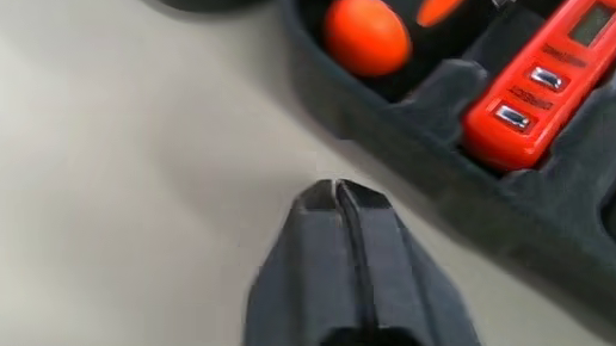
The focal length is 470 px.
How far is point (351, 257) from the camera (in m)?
0.066
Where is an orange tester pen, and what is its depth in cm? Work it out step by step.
Location: (567, 53)
Endpoints: (552, 14), (612, 64)
Size in pixels = √((612 − 552)² + (64 − 14)²) = 78 px
True size ≈ 1.8 cm
Distance from the camera = focal length × true size / size in pixels = 470 × 1.8 / 78 = 10.8 cm
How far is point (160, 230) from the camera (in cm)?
10.9
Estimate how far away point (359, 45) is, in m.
0.112
